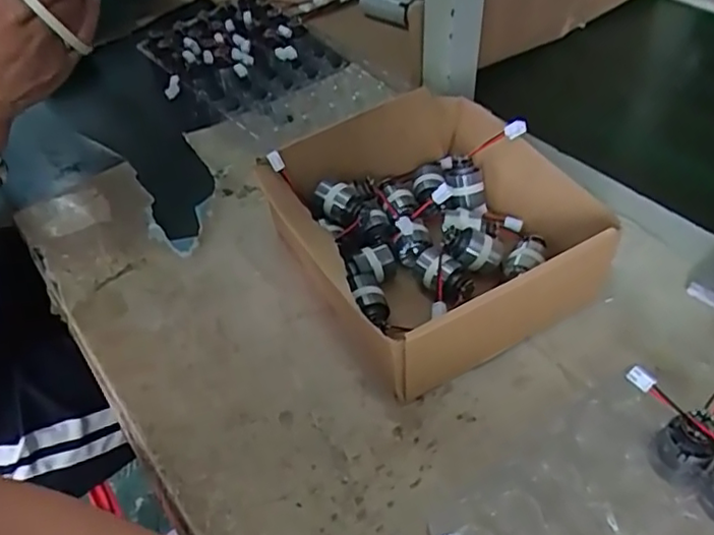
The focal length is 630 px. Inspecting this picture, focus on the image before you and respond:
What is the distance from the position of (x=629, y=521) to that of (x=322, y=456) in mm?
179

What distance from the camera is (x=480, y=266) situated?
18.42 inches

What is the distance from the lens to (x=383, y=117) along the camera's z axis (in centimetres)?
53.1

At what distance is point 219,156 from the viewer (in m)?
0.63

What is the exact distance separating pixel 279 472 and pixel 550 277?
0.683ft

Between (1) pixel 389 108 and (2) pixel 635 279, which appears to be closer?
(2) pixel 635 279

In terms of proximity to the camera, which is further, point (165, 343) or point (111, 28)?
point (111, 28)

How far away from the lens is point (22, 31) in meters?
0.42

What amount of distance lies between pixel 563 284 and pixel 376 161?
217 millimetres

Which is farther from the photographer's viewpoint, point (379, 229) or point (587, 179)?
point (587, 179)

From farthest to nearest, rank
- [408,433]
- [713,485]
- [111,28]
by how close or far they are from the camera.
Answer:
1. [111,28]
2. [408,433]
3. [713,485]

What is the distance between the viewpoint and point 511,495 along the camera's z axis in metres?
0.36

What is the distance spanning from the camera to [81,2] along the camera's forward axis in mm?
426

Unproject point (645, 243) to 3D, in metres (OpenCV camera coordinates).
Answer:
(0.226, -0.019, 0.492)

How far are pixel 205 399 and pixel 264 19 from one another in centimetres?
49.1

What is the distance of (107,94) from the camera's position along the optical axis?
27.05 inches

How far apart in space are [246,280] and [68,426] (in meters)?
0.28

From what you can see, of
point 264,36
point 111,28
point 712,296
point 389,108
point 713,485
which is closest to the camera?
point 713,485

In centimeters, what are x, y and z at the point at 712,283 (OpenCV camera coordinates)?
(25.9, 1.1, 45.7)

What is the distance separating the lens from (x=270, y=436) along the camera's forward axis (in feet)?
1.32

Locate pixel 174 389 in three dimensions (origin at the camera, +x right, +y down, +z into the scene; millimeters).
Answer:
(-125, 83, 430)

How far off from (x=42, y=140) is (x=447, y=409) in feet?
1.68

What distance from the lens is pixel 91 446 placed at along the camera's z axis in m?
0.63
